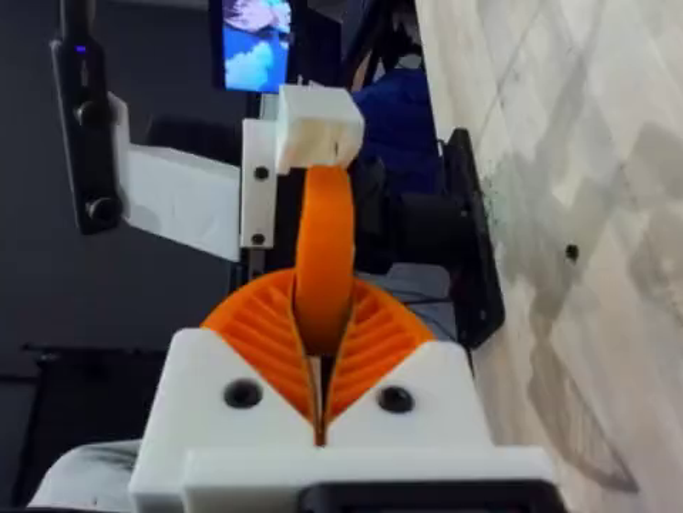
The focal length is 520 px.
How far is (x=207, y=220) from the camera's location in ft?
1.025

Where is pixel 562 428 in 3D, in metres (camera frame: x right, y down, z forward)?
(0.132, 0.103, 0.322)

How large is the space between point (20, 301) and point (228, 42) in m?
1.202

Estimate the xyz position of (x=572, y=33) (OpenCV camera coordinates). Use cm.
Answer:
(14.7, -14.2, 34.0)

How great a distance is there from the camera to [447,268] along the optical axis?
457mm

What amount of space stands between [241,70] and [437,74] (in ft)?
5.425

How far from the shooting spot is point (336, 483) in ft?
0.335

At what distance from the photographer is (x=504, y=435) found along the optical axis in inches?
15.35

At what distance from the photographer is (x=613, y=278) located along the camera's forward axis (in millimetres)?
287

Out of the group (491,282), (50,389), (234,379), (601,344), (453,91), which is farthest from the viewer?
(50,389)

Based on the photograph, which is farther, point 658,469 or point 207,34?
point 207,34

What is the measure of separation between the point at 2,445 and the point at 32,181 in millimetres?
768

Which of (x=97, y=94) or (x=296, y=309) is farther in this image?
(x=97, y=94)

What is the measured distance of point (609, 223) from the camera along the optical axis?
0.959 feet

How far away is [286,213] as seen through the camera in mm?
287

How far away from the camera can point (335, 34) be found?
75.91 inches

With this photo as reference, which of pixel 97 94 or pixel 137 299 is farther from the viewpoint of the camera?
pixel 137 299

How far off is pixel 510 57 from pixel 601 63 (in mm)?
128

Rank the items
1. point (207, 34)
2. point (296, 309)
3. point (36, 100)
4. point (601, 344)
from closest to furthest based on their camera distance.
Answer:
point (296, 309) → point (601, 344) → point (36, 100) → point (207, 34)

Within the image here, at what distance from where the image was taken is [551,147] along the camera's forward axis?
0.356 meters

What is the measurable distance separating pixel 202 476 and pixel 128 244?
1573mm

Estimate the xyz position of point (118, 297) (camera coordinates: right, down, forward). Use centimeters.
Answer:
(-64.5, 11.8, 147.0)

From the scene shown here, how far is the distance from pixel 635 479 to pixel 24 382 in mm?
1466
